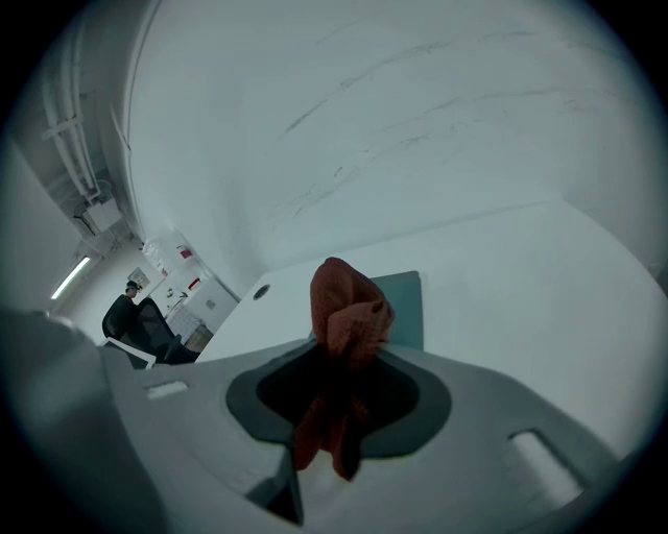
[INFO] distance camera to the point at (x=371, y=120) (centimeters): 22
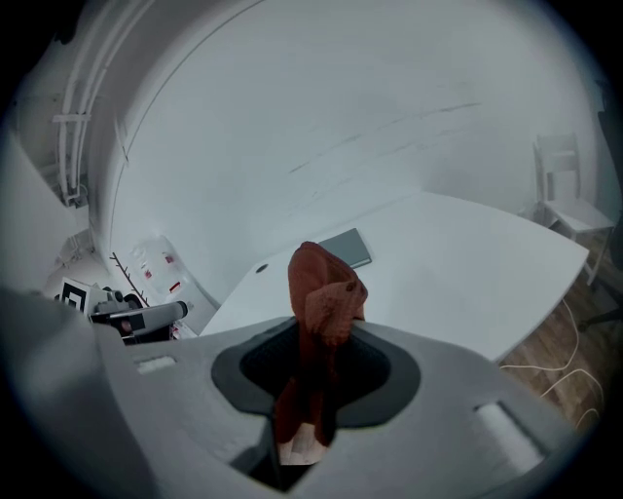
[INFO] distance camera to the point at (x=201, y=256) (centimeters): 92
